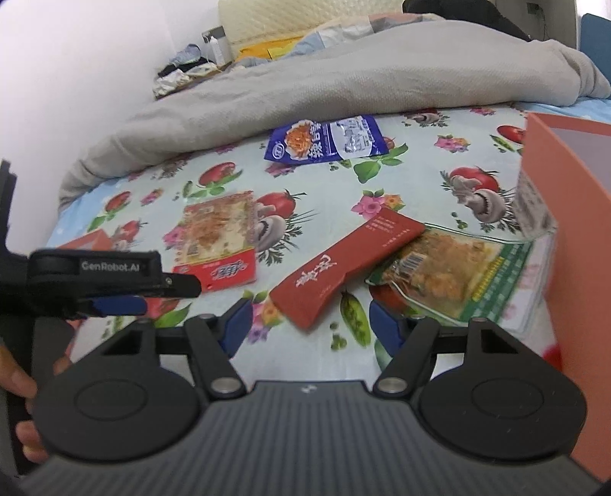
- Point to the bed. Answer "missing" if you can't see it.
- (420, 183)
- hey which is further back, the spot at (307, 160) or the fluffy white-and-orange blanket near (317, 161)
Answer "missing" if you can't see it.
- missing
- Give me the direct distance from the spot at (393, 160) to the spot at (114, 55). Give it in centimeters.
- 170.2 cm
